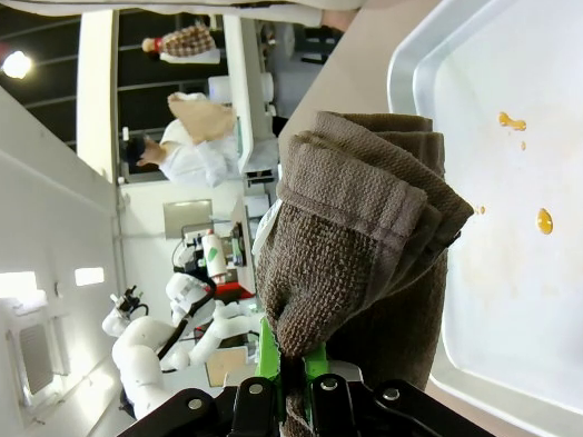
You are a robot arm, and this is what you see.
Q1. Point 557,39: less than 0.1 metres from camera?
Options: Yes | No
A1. No

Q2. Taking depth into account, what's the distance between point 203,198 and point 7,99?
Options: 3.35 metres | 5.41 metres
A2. 3.35 metres

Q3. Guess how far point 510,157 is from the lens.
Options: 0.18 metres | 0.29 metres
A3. 0.29 metres

